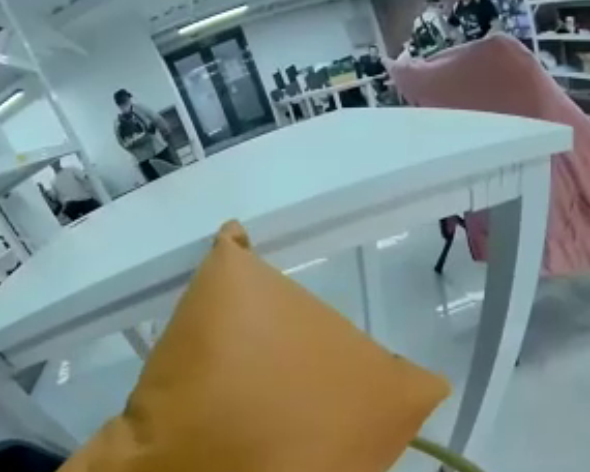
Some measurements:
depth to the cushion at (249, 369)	13.2 cm.
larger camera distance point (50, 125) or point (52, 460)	Point (50, 125).
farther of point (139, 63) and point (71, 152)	Point (139, 63).
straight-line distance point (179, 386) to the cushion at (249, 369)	3.4 cm.
